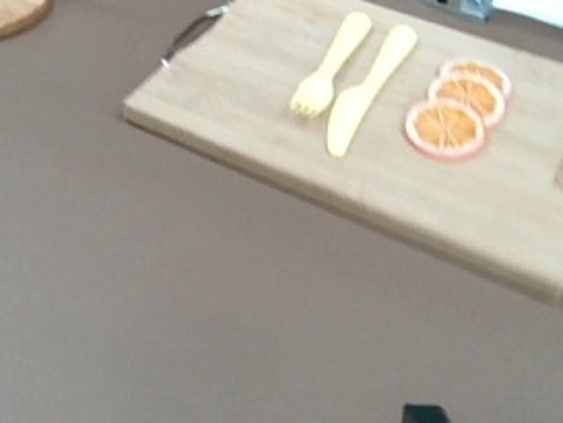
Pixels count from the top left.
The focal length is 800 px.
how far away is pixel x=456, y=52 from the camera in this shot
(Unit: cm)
67.1
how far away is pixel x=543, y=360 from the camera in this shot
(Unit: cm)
48.8
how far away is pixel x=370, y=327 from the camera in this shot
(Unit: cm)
49.2
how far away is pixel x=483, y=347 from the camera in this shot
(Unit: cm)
49.1
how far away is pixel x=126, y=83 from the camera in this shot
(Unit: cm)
63.5
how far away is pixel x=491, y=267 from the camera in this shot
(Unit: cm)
52.4
